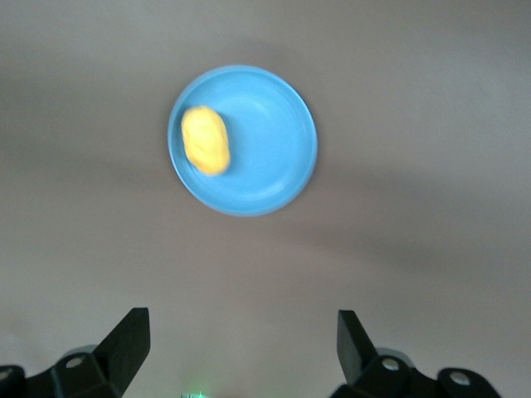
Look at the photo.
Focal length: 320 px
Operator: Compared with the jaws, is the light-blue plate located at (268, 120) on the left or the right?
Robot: right
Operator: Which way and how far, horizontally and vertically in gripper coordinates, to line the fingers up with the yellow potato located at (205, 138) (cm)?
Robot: left: 6.3 cm, up: 10.8 cm
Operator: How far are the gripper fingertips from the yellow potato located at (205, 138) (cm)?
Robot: 27.5 cm
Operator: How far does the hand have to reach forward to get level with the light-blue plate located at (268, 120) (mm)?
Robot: 287 mm
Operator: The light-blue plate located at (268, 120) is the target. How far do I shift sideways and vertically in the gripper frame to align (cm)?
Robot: right: 1.5 cm, up: 13.5 cm
